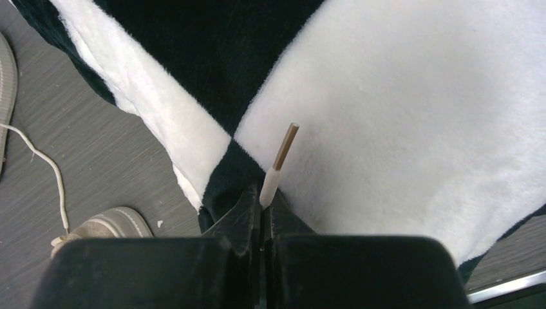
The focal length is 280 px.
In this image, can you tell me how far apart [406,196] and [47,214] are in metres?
0.48

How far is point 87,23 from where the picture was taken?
0.15 meters

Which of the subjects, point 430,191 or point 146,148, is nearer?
point 430,191

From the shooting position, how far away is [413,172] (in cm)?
13.0

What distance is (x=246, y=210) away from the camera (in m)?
0.10

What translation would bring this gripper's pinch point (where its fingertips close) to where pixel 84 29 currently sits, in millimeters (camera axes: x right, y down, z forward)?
(-103, -91, 8)

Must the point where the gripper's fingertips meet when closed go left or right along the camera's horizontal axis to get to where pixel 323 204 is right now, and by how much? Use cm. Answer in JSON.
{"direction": "right", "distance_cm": 3.0}

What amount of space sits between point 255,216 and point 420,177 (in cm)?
8.2

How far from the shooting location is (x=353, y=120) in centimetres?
12.6

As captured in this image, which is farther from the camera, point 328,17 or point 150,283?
point 328,17

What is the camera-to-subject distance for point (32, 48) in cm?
40.4

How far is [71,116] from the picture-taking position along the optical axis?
387mm

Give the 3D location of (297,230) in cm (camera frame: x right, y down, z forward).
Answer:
(0.9, 2.2, 8.6)

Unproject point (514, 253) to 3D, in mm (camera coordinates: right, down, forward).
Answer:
(219, 85, 246)

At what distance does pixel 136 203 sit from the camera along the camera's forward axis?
0.36 meters

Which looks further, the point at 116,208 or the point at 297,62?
the point at 116,208

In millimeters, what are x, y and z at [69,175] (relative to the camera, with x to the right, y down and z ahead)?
(-285, 25, 392)

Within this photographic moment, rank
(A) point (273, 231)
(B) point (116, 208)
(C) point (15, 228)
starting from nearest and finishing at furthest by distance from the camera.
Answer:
(A) point (273, 231) < (B) point (116, 208) < (C) point (15, 228)

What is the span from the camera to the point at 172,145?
0.17 metres

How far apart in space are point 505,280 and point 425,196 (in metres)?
0.20

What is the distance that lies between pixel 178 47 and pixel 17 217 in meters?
0.47

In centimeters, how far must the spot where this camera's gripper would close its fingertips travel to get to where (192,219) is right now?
21.6

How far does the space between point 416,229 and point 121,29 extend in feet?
0.59

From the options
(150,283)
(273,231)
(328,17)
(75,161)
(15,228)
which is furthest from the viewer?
(15,228)

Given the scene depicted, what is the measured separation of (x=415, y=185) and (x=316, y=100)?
6.2cm

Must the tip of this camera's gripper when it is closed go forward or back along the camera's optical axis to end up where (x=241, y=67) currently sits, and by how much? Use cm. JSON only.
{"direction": "back", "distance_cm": 2.0}

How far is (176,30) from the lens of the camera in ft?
0.44
